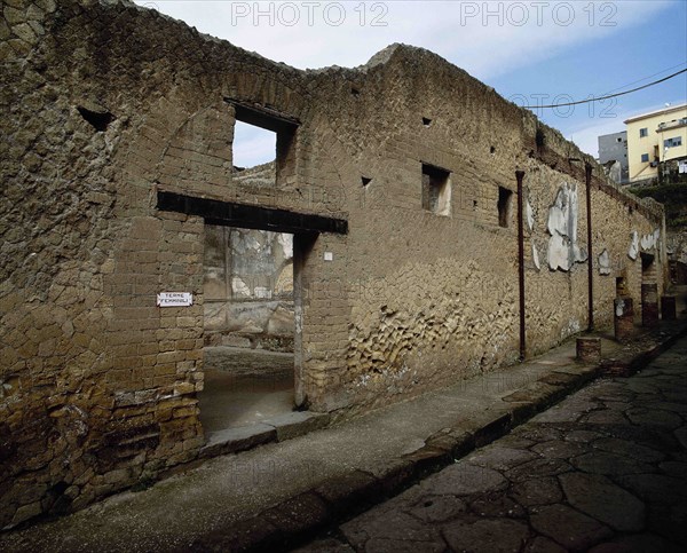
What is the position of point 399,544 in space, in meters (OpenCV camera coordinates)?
(0.30, 1.44, 2.43)

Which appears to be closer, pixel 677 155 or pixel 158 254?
pixel 158 254

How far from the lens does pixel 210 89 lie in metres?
3.52

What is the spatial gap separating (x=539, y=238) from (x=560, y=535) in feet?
20.5

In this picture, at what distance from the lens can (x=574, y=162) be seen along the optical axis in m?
9.21

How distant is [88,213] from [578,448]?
13.4 feet

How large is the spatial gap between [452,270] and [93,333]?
4169mm

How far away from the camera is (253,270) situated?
1043 cm

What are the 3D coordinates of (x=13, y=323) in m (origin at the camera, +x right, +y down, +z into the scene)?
(-1.90, 0.27, 2.60)

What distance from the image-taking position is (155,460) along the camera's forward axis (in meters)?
3.11

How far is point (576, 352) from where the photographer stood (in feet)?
23.4

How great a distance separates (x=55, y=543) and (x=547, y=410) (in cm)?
452

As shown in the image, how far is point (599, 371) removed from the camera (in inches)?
251

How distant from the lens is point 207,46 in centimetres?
350

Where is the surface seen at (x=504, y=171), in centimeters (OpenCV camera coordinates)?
(249, -163, 699)

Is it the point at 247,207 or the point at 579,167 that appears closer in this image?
the point at 247,207

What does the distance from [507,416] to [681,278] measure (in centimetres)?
1803

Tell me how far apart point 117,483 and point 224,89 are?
296cm

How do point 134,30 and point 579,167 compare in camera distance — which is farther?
point 579,167

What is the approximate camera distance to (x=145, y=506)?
2734mm

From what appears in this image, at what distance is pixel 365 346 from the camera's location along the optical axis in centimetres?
461

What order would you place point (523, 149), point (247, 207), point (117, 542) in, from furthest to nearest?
point (523, 149), point (247, 207), point (117, 542)

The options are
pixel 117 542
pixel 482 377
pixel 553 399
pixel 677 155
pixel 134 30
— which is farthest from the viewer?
pixel 677 155
